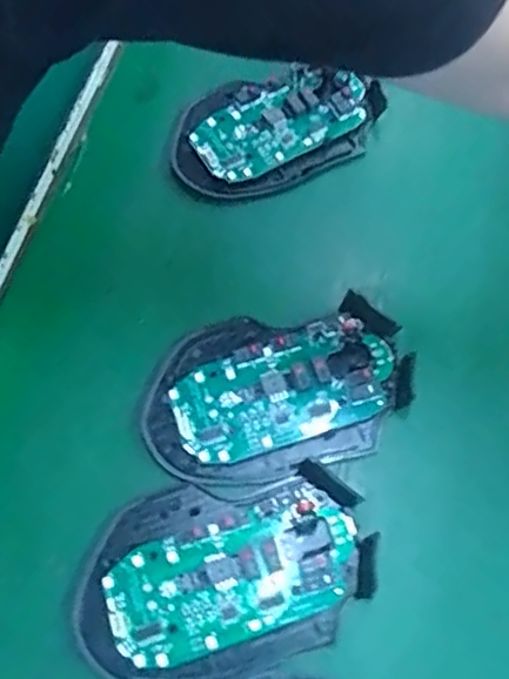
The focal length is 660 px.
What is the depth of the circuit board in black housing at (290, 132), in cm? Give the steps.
Opposite edges: (169, 162), (386, 100)
True size: about 11.9 cm
Apparent size = sqrt((386 - 169)^2 + (162 - 100)^2) = 226 px
Distance from the camera = focal length * true size / apparent size = 660 * 11.9 / 226 = 34.8 cm
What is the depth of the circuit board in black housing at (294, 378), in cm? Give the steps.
Opposite edges: (139, 424), (415, 360)
True size: about 12.3 cm
Apparent size = sqrt((415 - 139)^2 + (424 - 360)^2) = 283 px
Distance from the camera = focal length * true size / apparent size = 660 * 12.3 / 283 = 28.7 cm
